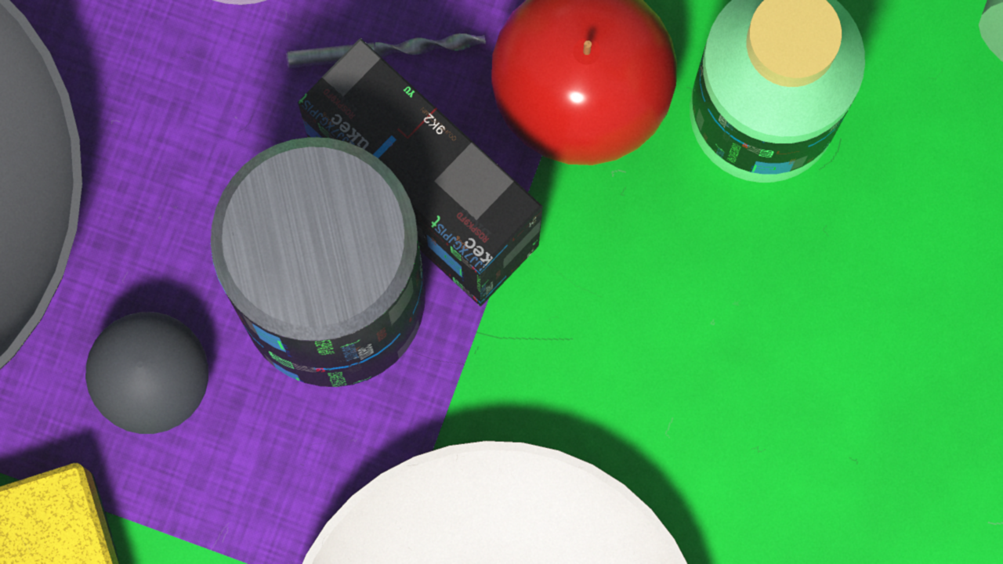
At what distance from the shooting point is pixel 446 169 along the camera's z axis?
3.179 feet

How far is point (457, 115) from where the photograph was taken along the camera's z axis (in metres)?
1.051

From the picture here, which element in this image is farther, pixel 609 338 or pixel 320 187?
pixel 609 338

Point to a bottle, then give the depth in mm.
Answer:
[775,85], 957 mm

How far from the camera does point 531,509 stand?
1.017 m

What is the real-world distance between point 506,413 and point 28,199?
0.186 meters

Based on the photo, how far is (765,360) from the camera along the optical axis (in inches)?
40.89

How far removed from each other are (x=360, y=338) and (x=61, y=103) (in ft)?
0.489

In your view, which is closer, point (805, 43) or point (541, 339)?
point (805, 43)

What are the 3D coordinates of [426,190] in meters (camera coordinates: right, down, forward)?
(-0.025, -0.031, 0.968)

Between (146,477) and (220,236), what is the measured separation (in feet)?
0.467

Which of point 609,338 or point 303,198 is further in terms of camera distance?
point 609,338

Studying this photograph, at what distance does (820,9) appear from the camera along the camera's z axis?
3.101ft

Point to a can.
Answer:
(320, 260)

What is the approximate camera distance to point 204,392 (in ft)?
3.324

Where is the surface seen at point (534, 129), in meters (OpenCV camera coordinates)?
(0.011, -0.053, 1.006)

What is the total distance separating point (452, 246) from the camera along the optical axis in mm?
966

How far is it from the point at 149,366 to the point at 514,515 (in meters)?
0.139

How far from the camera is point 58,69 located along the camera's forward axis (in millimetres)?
1053
